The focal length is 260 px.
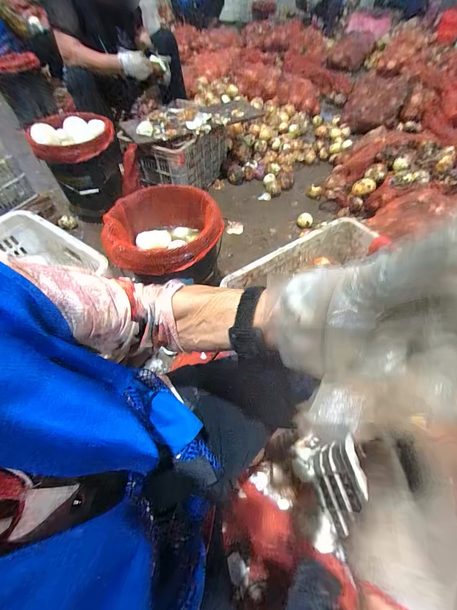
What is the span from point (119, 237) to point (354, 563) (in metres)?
0.698

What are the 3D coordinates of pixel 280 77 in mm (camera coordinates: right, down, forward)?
(400, -1737, 1969)

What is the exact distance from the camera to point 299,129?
1.779 metres

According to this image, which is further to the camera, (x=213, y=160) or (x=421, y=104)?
(x=421, y=104)

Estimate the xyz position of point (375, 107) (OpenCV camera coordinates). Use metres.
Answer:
(0.976, -1.314, 1.715)

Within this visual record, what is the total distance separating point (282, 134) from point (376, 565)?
2090mm

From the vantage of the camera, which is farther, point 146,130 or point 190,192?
point 146,130

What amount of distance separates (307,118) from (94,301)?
2.304 metres

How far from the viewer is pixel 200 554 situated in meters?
0.327

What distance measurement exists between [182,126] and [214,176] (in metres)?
0.334

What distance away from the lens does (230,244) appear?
4.125 ft

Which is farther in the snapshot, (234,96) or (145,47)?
(234,96)

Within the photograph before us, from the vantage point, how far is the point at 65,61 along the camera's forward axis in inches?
48.56

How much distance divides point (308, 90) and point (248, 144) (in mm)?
966

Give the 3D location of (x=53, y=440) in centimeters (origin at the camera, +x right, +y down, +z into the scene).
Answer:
(-12.2, 9.4, 18.0)

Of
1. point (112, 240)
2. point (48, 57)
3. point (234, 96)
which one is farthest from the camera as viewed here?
point (48, 57)

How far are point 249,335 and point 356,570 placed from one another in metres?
0.171

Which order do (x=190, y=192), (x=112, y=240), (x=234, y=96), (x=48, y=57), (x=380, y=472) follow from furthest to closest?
(x=48, y=57), (x=234, y=96), (x=190, y=192), (x=112, y=240), (x=380, y=472)

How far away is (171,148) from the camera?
115.3 centimetres

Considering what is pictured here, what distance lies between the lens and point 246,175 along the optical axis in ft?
4.839

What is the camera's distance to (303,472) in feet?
2.145

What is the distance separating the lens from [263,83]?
1.913 m

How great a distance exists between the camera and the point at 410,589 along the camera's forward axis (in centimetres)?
15.3
